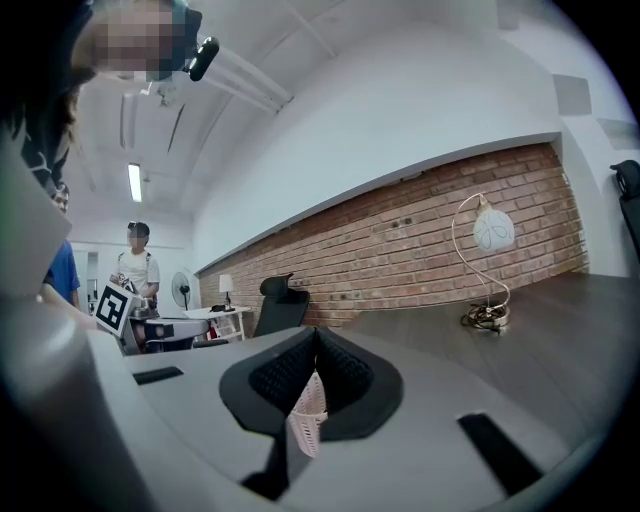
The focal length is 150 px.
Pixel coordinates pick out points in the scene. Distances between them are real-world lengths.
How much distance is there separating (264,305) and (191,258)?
359.5 cm

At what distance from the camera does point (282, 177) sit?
3.755 ft

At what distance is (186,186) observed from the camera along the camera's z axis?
8.132 feet

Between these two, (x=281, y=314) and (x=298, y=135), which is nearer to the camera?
(x=281, y=314)

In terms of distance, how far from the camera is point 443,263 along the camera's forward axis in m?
0.61

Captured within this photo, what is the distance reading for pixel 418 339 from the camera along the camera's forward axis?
37.8 centimetres

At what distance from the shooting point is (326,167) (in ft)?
2.92

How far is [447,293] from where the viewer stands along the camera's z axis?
23.27 inches

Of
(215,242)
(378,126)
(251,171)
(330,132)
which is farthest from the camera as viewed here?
(215,242)

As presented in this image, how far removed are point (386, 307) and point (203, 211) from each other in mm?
3640

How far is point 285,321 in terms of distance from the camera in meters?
0.92

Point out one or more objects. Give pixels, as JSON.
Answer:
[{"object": "pen holder", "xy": [306, 419]}]

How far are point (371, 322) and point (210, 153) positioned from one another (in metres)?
3.16

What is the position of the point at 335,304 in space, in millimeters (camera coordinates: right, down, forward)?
(101, 338, 956)

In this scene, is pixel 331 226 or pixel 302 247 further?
pixel 302 247

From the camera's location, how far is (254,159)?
147.3 cm

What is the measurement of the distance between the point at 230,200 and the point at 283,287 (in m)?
1.55

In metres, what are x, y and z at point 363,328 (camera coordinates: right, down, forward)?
(0.178, 0.310, 0.569)
